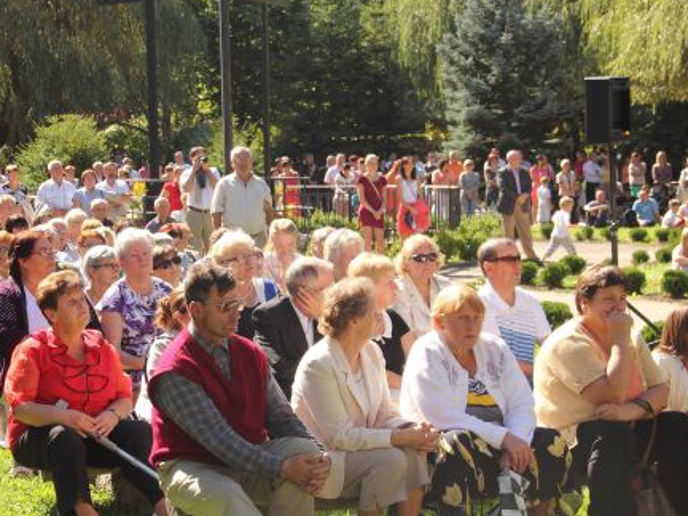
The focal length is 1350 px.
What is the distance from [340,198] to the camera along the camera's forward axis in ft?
78.3

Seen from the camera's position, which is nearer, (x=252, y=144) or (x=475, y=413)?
(x=475, y=413)

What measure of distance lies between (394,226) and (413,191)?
7.03ft

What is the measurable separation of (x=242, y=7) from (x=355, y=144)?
6.78m

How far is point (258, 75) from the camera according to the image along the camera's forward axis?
4517cm

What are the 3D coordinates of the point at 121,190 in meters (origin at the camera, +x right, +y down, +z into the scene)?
(-3.23, -0.98, 19.43)

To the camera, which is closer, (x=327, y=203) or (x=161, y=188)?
(x=161, y=188)

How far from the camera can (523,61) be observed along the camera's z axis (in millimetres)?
35408

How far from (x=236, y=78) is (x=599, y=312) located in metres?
40.0

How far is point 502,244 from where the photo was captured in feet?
25.1

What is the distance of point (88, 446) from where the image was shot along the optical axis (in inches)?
257

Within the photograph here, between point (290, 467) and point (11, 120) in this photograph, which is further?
point (11, 120)

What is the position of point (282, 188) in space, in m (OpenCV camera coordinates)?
(-1.07, -1.21, 23.40)

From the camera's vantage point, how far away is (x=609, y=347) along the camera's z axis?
671cm

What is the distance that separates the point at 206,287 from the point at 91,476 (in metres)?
1.86

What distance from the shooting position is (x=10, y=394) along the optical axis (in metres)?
6.43

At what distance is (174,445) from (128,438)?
100 centimetres

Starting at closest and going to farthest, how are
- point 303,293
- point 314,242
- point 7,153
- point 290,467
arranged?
point 290,467 < point 303,293 < point 314,242 < point 7,153

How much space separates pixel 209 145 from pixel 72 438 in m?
27.9

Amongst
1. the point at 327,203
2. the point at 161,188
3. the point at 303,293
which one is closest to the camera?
the point at 303,293

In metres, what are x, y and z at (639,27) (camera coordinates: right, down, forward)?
(5.56, -4.34, 25.70)

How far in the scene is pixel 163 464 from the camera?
581cm

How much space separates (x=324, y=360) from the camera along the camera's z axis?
606cm
